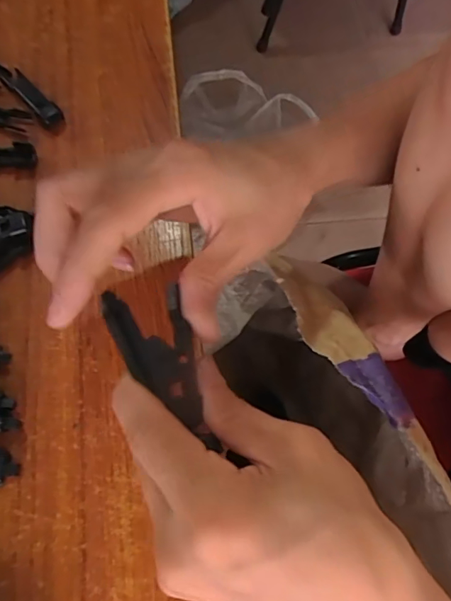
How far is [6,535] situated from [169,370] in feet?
0.40

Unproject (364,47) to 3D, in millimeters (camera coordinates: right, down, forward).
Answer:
(354, -644, 1203)

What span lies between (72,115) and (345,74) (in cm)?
109.9

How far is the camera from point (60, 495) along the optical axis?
0.23 metres

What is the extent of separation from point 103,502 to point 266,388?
0.32 metres

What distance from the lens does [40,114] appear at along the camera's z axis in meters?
0.30

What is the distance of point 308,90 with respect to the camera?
3.992 feet

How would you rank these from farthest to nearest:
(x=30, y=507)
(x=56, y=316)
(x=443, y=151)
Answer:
(x=30, y=507) → (x=443, y=151) → (x=56, y=316)

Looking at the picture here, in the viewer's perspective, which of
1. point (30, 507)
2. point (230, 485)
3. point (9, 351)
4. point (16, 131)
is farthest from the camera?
point (16, 131)

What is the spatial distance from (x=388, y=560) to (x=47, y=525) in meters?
0.16

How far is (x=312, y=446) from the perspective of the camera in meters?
0.17

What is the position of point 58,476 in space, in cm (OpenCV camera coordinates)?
(-8.2, 8.6, 23.4)

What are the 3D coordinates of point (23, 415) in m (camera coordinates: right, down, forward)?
(-0.103, 0.059, 0.244)

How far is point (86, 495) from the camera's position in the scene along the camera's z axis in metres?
0.23

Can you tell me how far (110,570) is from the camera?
0.22 m

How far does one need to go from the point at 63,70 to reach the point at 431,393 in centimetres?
42.0

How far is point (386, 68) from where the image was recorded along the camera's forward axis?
124.1cm

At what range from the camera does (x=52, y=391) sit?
249 millimetres

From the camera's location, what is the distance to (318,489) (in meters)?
0.15

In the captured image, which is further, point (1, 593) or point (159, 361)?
point (1, 593)

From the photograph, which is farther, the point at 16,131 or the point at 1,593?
the point at 16,131

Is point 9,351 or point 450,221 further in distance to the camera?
point 9,351

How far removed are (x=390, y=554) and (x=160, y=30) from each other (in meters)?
0.34
